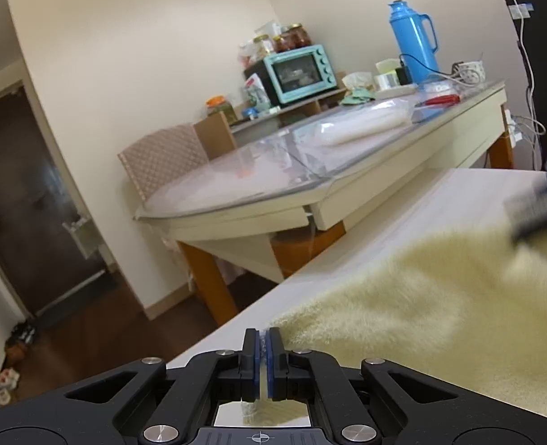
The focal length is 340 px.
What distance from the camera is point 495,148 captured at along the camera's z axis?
953 millimetres

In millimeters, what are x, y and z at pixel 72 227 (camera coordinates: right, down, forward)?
(-1652, 6, 2431)

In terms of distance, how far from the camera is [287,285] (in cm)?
40.8

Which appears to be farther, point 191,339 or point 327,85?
point 327,85

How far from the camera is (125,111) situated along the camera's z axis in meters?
1.64

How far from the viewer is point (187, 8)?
173.5 cm

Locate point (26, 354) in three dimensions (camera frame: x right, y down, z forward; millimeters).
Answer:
(-1918, 978, 1939)

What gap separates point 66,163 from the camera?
1.51m

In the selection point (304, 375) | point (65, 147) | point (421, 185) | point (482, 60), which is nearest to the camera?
point (304, 375)

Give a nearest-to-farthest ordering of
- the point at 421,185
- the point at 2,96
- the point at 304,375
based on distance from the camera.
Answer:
the point at 304,375
the point at 421,185
the point at 2,96

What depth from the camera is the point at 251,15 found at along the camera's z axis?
1.95 meters

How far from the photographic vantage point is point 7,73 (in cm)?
218.7

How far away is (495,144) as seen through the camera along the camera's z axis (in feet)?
3.11

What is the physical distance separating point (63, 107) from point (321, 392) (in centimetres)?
190.8

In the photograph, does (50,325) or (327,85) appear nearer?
(327,85)

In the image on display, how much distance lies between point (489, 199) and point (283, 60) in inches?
65.40

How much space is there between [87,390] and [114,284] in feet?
9.38

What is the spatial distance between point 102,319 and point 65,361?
0.44 metres

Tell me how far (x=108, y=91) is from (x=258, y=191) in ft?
5.11

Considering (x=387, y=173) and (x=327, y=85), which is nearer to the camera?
(x=387, y=173)

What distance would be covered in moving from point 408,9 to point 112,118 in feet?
4.93

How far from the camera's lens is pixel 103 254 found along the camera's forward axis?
110.02 inches

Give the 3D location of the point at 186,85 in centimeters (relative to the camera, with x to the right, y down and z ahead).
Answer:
(-48.8, -80.0, 179.1)
